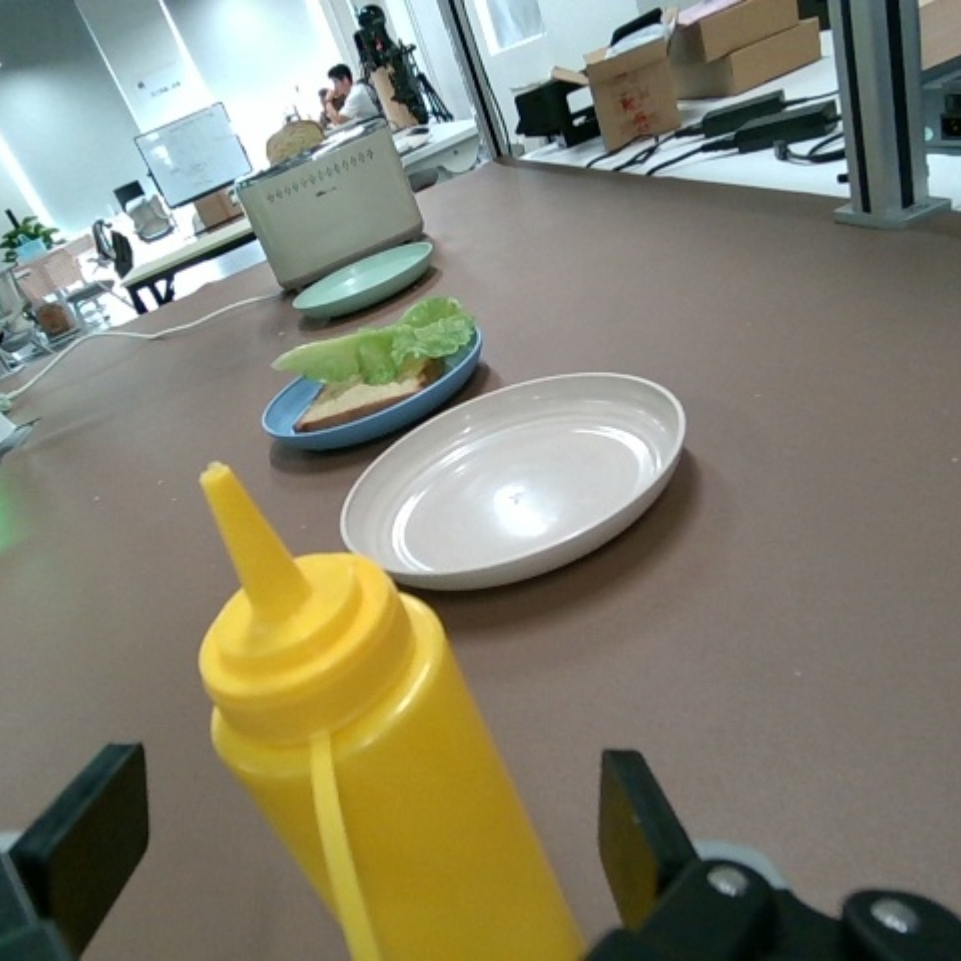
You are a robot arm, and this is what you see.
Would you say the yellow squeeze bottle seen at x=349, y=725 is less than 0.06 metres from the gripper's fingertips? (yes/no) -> Yes.
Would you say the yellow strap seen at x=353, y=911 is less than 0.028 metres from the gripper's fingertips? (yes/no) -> No.
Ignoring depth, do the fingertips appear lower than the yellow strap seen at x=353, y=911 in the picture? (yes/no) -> No.
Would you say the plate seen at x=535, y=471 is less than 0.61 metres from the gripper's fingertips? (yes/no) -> Yes.
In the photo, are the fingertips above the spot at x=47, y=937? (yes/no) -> Yes.
